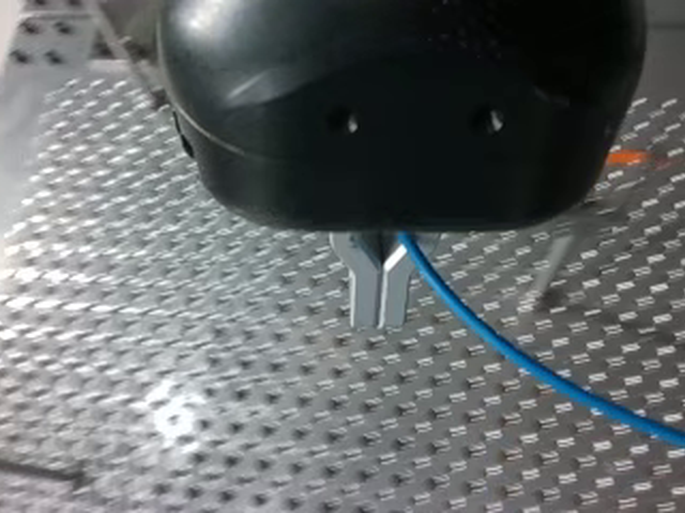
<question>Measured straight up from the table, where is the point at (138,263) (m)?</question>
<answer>0.000 m</answer>
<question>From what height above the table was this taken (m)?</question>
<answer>0.392 m</answer>
